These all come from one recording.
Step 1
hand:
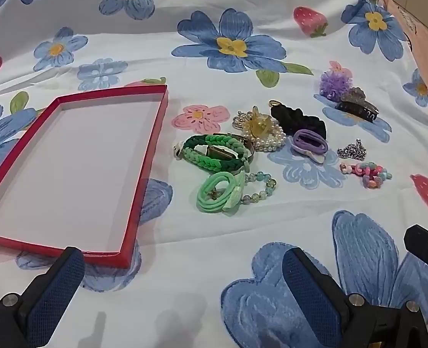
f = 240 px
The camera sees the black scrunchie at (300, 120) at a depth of 32.1 cm.
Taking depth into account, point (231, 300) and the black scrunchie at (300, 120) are 26.4 cm apart.
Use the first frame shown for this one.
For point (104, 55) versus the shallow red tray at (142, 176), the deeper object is point (104, 55).
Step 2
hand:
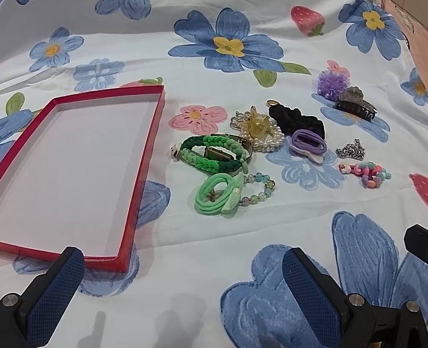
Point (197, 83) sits 39.4 cm from the camera.
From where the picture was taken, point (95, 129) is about 31.2 cm away.
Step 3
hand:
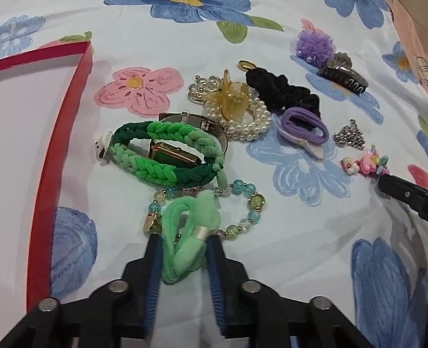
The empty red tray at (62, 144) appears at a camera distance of 14.1 cm.
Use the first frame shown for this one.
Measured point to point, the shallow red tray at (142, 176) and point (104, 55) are 39.0 cm apart.
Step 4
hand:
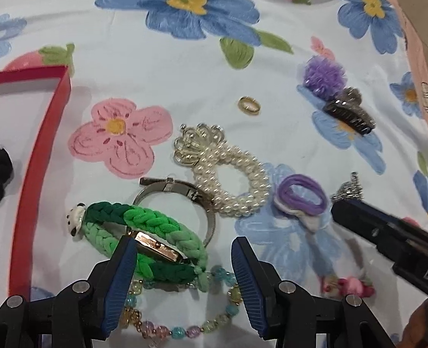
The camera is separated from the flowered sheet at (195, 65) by 23.9 cm.
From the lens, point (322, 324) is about 6.5 cm away.
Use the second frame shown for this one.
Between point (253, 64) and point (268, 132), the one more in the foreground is point (268, 132).
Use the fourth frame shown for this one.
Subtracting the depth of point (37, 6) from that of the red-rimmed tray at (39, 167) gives -7.1 cm.
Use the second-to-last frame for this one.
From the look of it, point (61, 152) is 13.7 cm from the camera.
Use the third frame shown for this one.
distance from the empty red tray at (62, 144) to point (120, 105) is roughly 6.5 cm
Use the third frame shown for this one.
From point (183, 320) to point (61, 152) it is 13.2 cm.
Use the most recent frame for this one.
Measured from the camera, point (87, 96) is 18.3 cm away.
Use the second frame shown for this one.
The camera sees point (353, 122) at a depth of 36.9 cm.
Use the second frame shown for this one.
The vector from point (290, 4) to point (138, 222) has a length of 70.1 cm.
